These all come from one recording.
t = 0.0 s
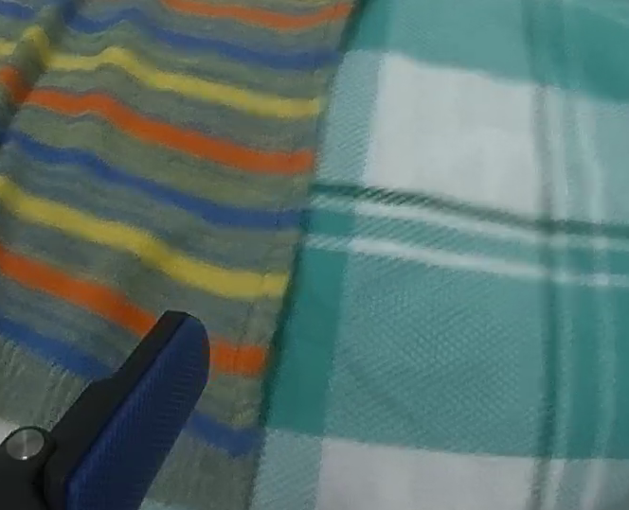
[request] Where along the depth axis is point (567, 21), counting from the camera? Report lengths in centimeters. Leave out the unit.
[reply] 27.8
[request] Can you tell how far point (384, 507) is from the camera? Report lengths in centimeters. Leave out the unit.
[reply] 19.5
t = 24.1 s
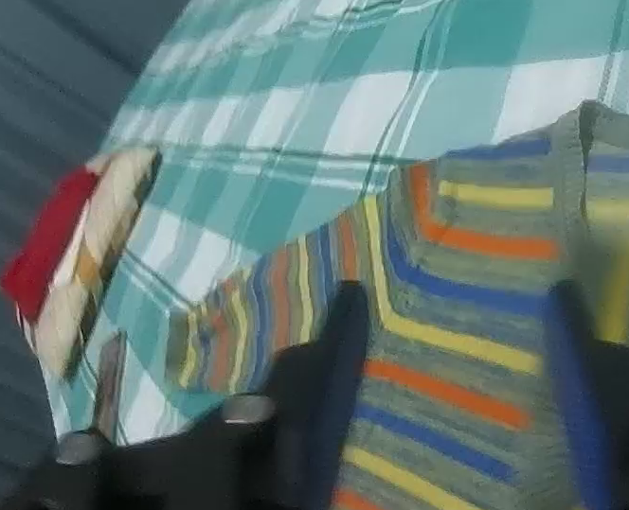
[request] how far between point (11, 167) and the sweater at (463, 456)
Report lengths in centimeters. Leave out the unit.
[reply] 195.6
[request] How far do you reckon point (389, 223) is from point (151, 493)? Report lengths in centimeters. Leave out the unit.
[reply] 30.4
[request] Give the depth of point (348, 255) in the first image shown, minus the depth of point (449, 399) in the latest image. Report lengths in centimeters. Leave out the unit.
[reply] -6.1
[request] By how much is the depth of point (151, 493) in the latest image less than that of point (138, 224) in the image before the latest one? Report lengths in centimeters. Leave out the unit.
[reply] 13.6
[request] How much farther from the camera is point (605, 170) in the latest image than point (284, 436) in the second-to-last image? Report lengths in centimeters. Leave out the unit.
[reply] 5.5
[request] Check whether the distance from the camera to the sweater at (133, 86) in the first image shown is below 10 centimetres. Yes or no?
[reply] no
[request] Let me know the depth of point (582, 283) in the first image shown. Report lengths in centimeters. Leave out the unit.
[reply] 21.2
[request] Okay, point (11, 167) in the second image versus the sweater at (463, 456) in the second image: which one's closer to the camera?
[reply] sweater at (463, 456) in the second image
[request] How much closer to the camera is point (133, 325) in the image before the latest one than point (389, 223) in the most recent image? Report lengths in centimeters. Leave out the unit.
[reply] 16.7
